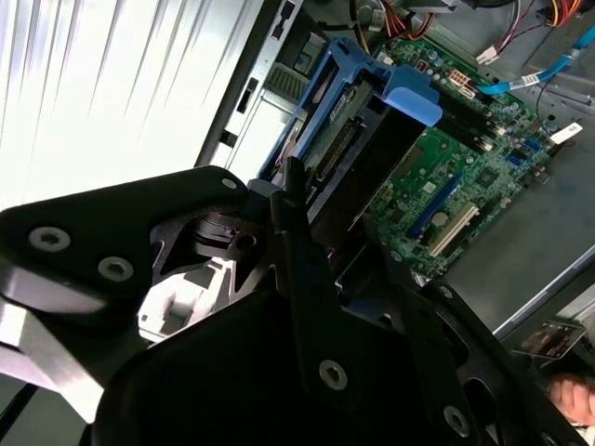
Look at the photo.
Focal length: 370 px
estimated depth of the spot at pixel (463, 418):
7.2 centimeters
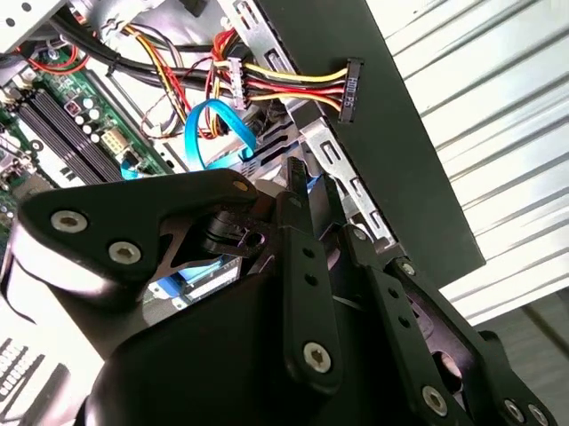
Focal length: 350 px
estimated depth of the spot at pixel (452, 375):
10.0 centimeters
